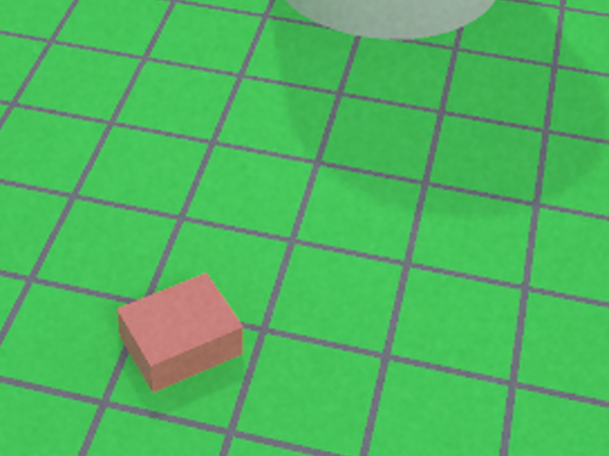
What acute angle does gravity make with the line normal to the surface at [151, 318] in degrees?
0°

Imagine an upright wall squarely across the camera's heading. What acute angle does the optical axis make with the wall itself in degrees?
43°

